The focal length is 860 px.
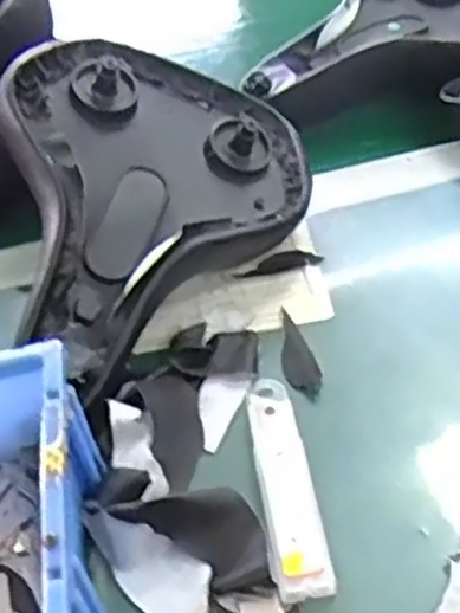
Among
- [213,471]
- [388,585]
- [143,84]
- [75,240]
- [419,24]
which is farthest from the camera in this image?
[419,24]

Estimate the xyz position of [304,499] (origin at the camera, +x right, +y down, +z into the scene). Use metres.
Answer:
(0.036, 0.092, 0.415)

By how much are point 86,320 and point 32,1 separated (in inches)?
10.10

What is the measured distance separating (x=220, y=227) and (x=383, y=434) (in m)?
0.150

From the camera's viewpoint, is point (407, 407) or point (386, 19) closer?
point (407, 407)

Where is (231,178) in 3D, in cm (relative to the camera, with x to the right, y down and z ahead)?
(0.1, -8.0, 53.6)

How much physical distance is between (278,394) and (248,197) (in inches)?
5.16

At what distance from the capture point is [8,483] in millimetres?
440

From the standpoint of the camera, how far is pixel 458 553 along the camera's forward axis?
39.5 cm

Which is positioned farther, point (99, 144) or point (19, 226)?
point (19, 226)

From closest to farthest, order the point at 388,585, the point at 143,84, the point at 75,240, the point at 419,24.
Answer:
the point at 388,585, the point at 75,240, the point at 143,84, the point at 419,24

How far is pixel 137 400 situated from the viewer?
45.5 cm

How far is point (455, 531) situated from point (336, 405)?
93mm

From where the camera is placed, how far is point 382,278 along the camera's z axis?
520 mm

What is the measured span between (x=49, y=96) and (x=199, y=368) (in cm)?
18.6

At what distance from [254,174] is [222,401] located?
0.153 m

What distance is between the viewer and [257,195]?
1.742 feet

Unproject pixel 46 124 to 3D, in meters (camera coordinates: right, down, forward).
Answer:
(-0.104, -0.104, 0.501)

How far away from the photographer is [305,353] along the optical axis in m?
0.490

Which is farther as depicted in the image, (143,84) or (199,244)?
(143,84)

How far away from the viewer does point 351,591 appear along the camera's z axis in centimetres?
39.1

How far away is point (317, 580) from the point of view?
1.264 feet

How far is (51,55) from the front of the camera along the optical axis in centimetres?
52.8
